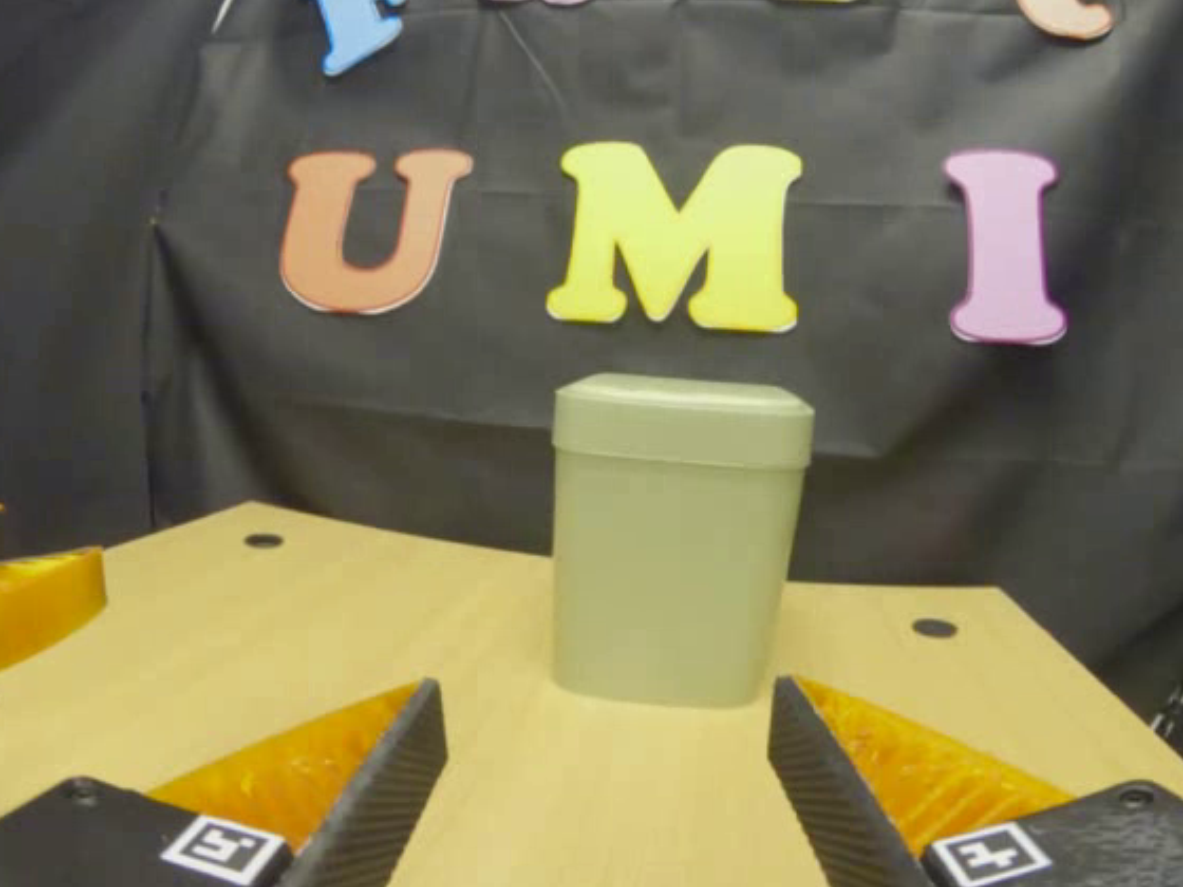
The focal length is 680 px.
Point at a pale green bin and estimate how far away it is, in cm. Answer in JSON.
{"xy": [683, 453], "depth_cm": 49.7}
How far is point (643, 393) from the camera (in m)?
0.503
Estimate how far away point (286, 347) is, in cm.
98.4
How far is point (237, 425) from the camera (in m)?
1.016
